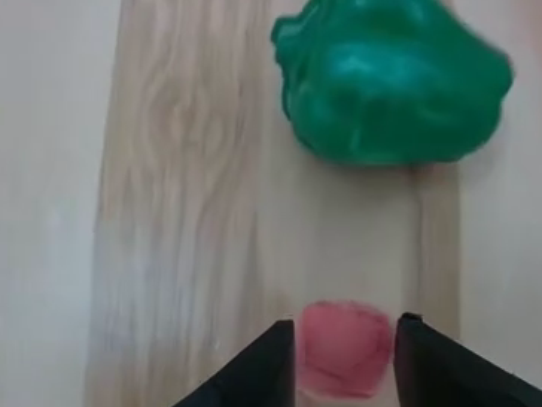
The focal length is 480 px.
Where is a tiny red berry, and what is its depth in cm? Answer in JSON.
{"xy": [341, 348], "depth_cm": 12.8}
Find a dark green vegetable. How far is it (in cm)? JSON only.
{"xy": [390, 73], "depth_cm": 10.4}
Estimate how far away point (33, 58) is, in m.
0.148
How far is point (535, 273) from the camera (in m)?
0.141
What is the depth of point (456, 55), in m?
0.109
